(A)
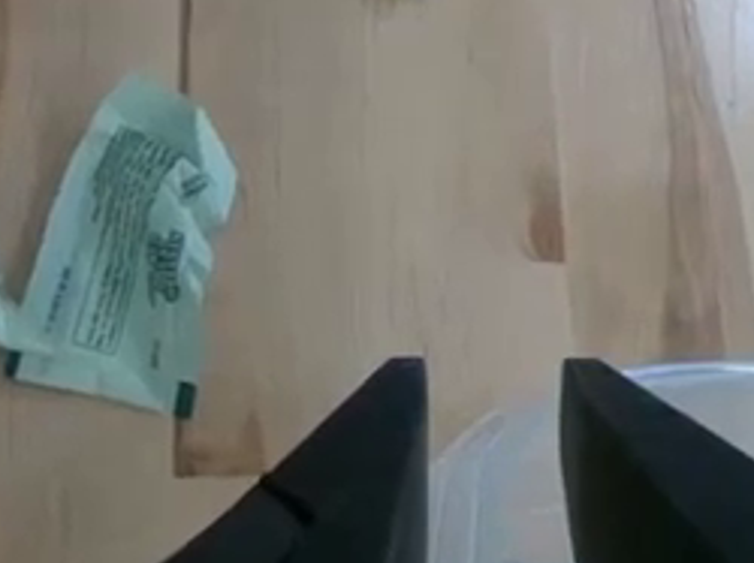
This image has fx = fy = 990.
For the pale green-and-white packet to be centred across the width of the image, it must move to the right.
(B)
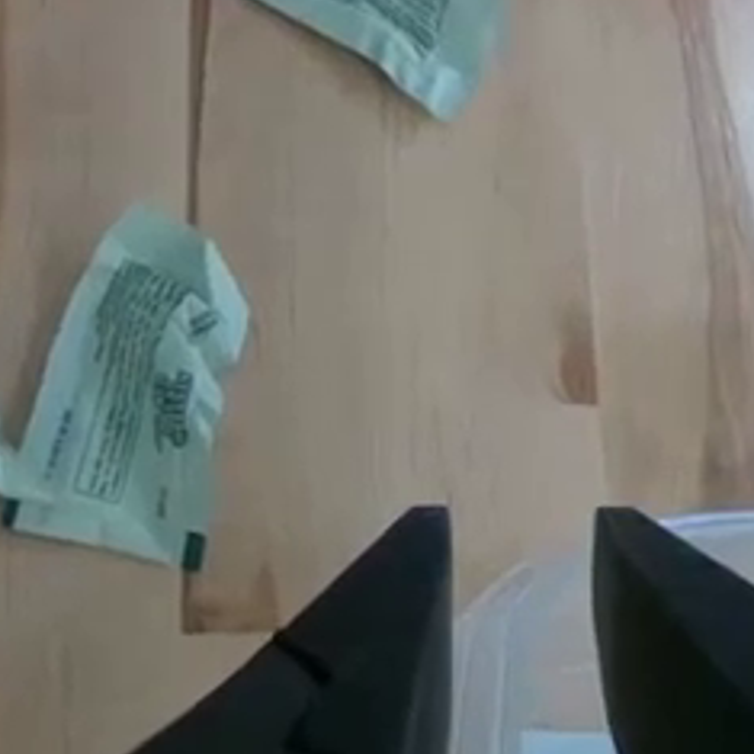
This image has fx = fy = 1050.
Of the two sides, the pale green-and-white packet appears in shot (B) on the left.
